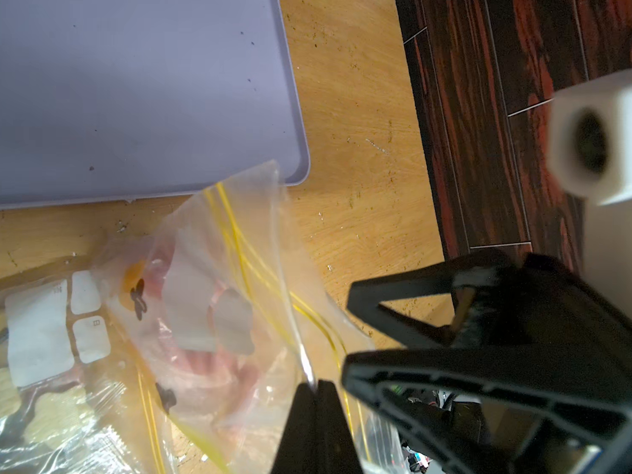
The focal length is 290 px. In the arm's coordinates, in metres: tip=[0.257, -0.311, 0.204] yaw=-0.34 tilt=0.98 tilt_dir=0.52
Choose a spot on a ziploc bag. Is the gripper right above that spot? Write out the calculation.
Ziploc bag: pixel (27, 402)
Going straight down, the gripper lands at: (267, 381)
Error right in the picture ≈ -0.065 m
Error up in the picture ≈ -0.023 m
Picture right, in the arm's axes = (cos(yaw), sin(yaw)) = (cos(-0.34), sin(-0.34)) = (0.943, -0.333)
Picture up, in the arm's axes = (-sin(yaw), cos(yaw)) = (0.333, 0.943)
Move = error right · picture right + error up · picture up = -0.065 · (0.943, -0.333) + (-0.023) · (0.333, 0.943) = (-0.069, 0.000) m
New position = tip + move = (0.257, -0.311) + (-0.069, 0.000) = (0.188, -0.311) m
Length of the move = √((-0.069)² + 0.000²) = 0.069 m
Lined up (within 0.02 m)? 0.069 ≥ 0.02, so no
